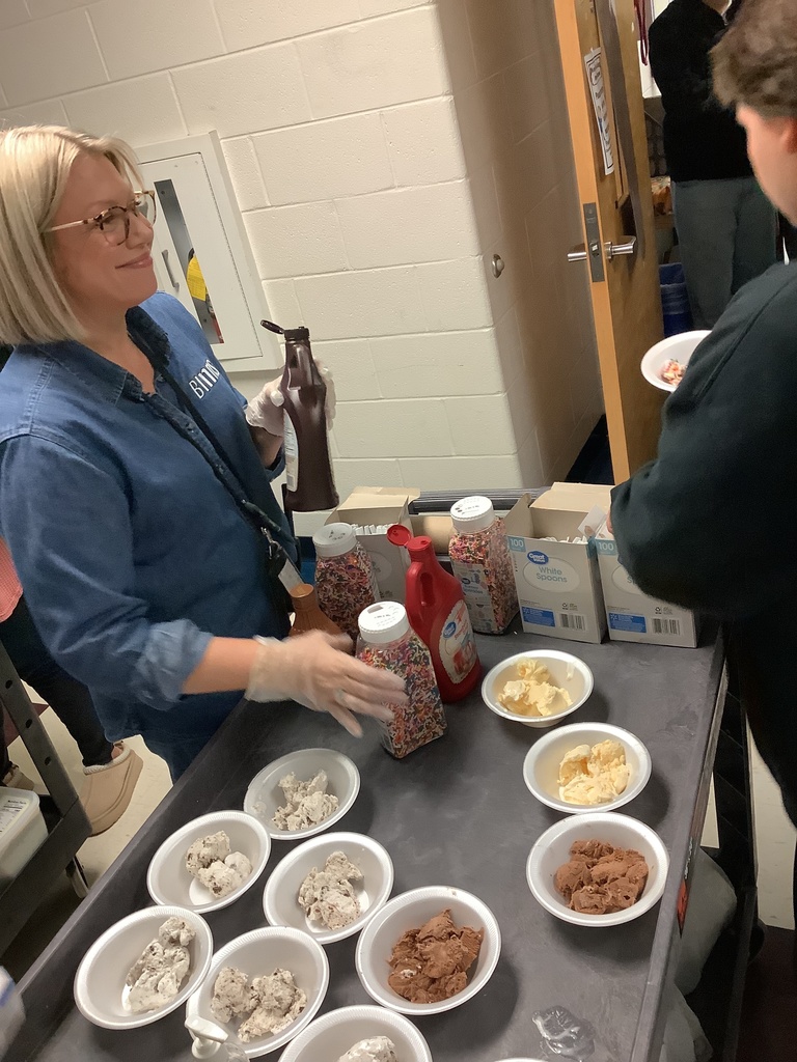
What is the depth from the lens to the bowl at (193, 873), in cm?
113.9
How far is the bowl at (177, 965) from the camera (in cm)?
103.1
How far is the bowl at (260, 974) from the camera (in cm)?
98.2
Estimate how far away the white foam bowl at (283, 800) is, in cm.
120.1
